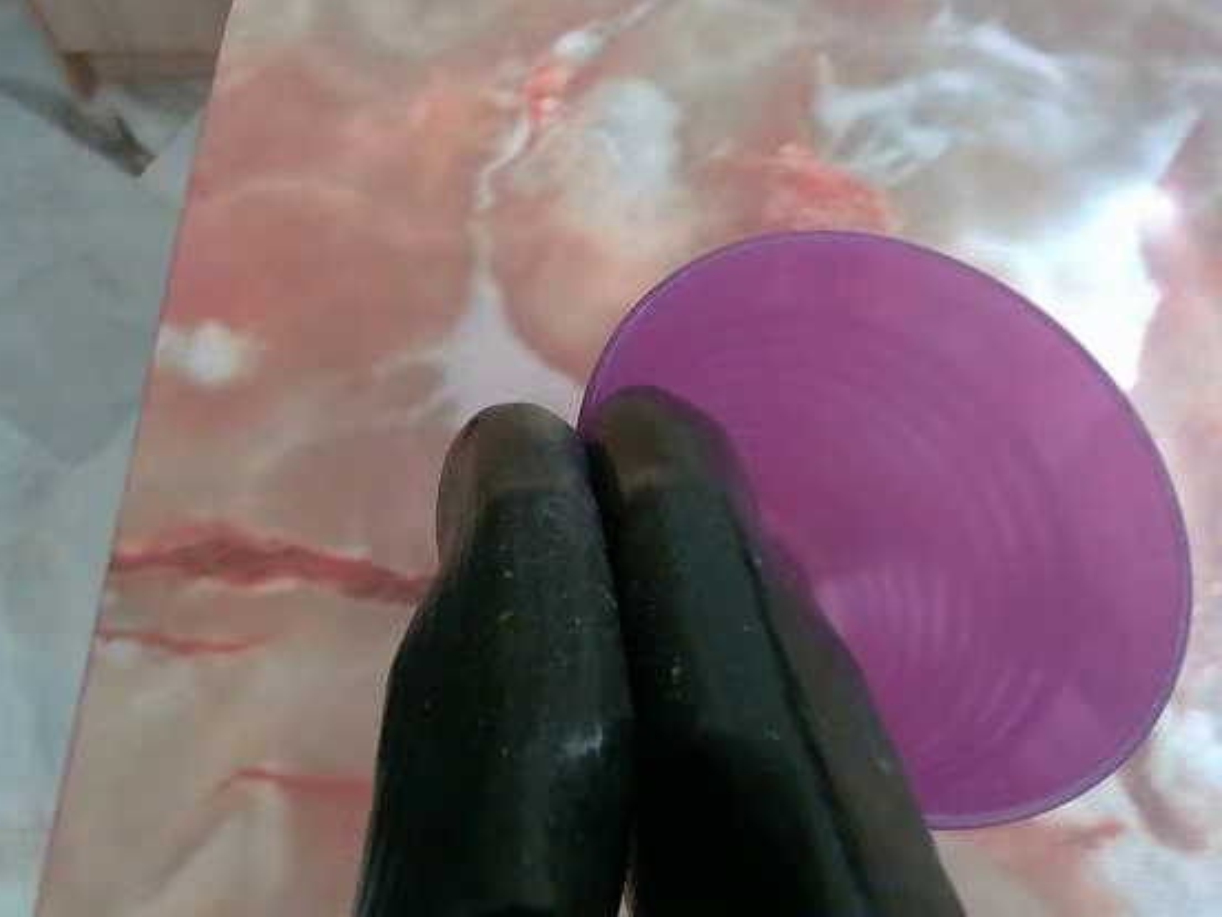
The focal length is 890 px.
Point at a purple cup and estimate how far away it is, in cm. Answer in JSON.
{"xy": [959, 483], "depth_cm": 13.5}
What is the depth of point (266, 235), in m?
0.226
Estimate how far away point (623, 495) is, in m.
0.076
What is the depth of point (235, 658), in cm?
17.9
